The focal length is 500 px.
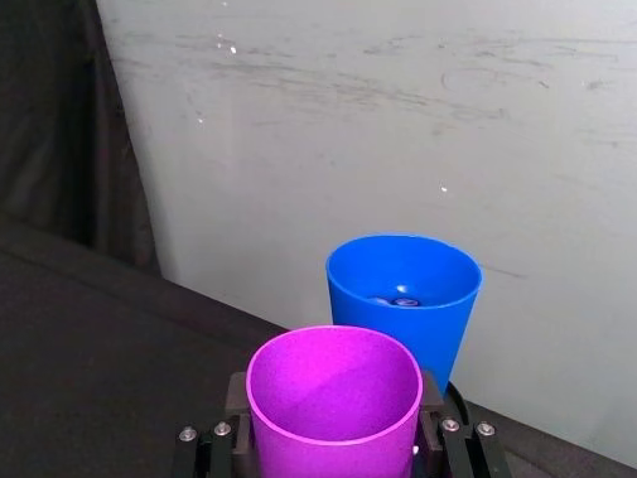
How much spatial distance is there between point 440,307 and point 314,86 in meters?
0.508

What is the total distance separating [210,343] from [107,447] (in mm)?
119

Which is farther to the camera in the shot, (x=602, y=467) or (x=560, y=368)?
(x=560, y=368)

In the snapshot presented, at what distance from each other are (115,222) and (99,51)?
297 mm

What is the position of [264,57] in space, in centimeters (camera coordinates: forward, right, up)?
(66.3, -7.3, 24.5)

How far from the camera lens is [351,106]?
2.044 ft

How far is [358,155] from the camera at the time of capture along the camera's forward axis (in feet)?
2.127

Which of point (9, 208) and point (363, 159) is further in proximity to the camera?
point (9, 208)

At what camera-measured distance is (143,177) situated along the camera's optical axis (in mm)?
933

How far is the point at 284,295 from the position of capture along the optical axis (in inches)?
33.76

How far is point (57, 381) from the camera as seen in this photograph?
39.3 cm

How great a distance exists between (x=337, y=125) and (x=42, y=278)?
1.296 feet

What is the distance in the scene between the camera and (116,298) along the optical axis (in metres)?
0.490

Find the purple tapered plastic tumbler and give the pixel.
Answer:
(332, 413)

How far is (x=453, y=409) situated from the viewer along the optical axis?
0.763 feet

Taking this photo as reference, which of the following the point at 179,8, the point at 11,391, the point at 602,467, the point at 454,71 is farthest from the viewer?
the point at 179,8

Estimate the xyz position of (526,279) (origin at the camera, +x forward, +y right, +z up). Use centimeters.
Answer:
(59.5, 24.4, -4.7)

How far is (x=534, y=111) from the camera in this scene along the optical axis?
509mm
